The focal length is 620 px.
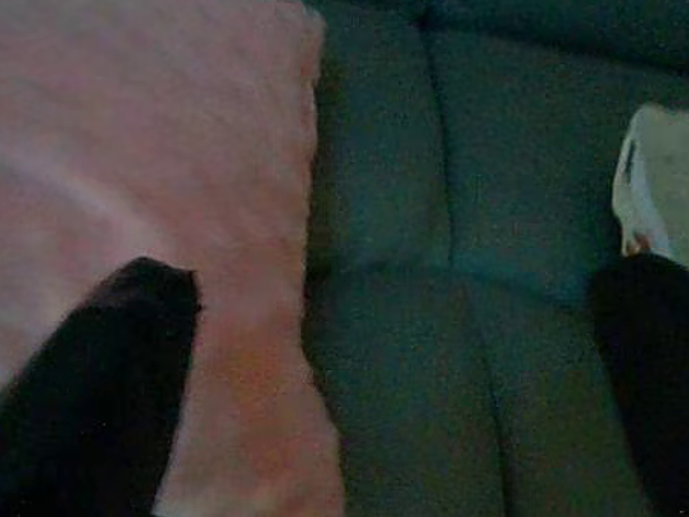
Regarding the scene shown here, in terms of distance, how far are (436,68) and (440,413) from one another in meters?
0.28

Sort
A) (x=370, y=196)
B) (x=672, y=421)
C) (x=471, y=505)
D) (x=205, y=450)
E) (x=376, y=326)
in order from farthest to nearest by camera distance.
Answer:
1. (x=370, y=196)
2. (x=376, y=326)
3. (x=471, y=505)
4. (x=205, y=450)
5. (x=672, y=421)

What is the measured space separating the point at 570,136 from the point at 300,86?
202mm

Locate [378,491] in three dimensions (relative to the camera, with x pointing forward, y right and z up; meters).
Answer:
(0.200, 0.011, -0.074)

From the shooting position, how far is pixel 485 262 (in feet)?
0.99

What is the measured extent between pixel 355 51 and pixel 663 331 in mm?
367

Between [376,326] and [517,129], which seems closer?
[376,326]

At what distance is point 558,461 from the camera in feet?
0.74

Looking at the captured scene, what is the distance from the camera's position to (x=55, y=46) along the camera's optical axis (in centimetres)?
18.7

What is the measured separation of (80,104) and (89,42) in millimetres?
35

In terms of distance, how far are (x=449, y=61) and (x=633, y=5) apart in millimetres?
159

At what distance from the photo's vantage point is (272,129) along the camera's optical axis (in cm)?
22.1

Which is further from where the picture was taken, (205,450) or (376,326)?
(376,326)

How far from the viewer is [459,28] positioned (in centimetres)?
49.2

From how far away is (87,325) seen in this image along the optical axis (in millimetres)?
72

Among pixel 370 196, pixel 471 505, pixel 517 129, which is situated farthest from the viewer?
pixel 517 129

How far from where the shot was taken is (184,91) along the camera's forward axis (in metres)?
0.20

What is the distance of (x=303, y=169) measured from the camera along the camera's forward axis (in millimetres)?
234

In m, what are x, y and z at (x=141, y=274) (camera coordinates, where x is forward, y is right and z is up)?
(0.091, -0.030, -0.002)

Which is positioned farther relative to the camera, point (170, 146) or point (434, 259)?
point (434, 259)

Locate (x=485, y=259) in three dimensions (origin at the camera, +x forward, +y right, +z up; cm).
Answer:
(30.3, 6.8, 0.0)

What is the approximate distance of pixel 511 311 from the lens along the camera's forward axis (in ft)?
0.92
